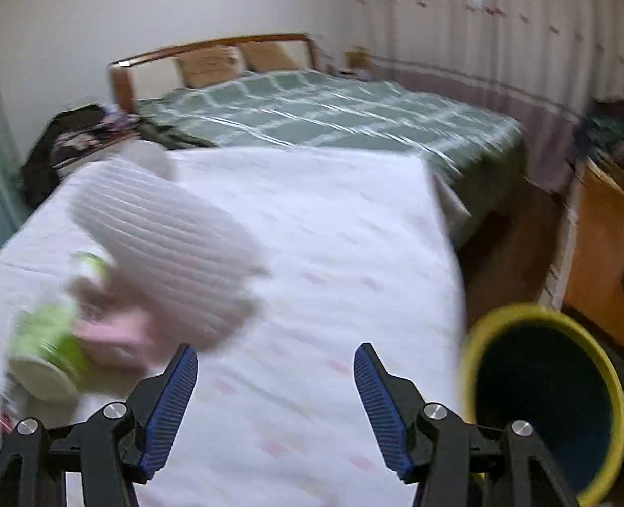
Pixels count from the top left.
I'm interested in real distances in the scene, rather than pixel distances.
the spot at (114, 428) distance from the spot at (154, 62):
2.549m
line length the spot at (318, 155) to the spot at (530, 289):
1.528m
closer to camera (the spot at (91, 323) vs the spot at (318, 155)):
the spot at (91, 323)
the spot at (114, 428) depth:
0.057m
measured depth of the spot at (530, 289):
1.371m
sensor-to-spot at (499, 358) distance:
0.301m
